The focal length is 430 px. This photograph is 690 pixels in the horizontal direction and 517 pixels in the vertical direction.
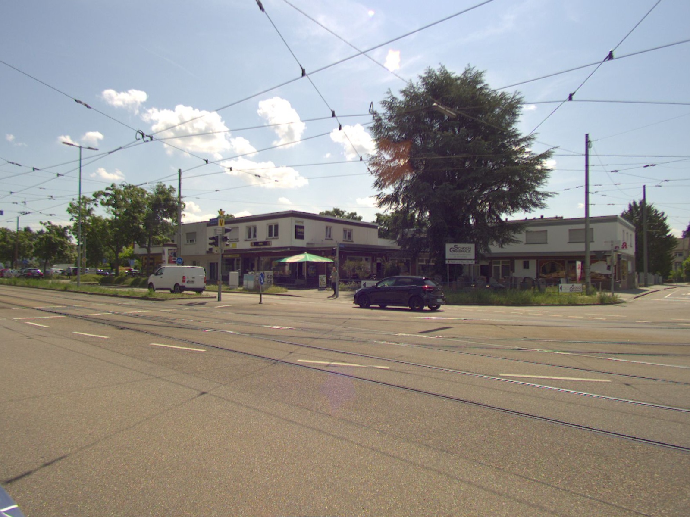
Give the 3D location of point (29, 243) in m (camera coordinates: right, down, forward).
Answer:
(-51.26, -2.32, 66.45)

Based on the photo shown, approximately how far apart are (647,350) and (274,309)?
12.5 metres

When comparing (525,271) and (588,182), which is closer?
(588,182)

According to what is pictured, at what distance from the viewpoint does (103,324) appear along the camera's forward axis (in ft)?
39.4

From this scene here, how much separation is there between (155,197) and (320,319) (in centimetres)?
3464

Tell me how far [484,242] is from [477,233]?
5.95 ft

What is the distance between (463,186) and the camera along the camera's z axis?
36.9 meters

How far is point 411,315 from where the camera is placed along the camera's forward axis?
16032 mm

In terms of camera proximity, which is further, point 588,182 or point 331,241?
point 331,241

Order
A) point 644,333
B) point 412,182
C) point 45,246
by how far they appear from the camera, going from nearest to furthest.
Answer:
1. point 644,333
2. point 412,182
3. point 45,246

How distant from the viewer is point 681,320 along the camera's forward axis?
16546 mm

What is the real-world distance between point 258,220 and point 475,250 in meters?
20.5

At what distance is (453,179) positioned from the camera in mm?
35406

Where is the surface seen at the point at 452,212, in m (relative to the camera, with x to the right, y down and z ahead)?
(9.25, -3.91, 38.10)

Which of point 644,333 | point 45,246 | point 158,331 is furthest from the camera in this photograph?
point 45,246

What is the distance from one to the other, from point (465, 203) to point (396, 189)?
7.68 m

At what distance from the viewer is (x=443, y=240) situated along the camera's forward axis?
36.9 m

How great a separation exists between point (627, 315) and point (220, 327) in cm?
1692

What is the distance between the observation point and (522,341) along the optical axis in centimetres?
1026

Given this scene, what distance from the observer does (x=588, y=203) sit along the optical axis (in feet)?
108

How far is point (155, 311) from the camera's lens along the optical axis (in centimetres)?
1658

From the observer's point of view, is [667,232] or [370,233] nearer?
[370,233]

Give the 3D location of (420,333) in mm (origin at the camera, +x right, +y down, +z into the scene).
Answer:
(1928, 1887, 11293)
